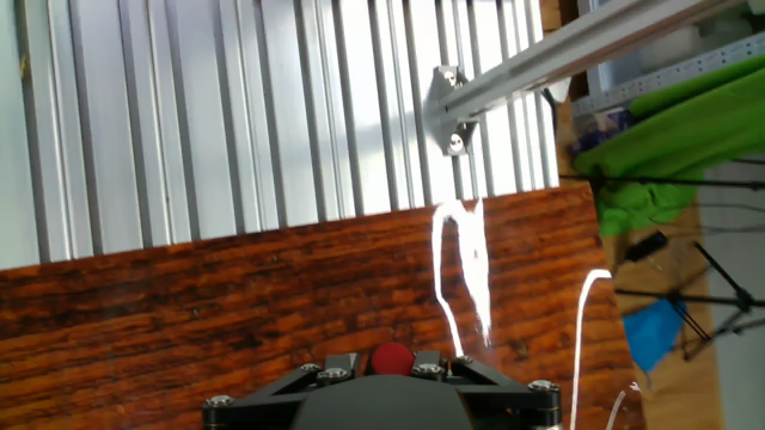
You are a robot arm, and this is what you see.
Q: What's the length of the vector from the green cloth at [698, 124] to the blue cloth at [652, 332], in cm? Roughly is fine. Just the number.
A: 83
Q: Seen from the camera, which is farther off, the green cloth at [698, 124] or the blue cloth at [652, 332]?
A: blue cloth
